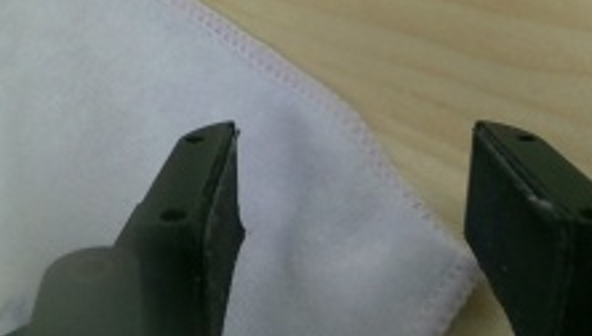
The range from the camera to pixel (x=502, y=108) is 0.13 meters.
From the viewpoint of this photo, pixel (x=582, y=60) is 0.13 meters away.
From where the picture was taken, pixel (x=233, y=105) is about 0.13 meters away.
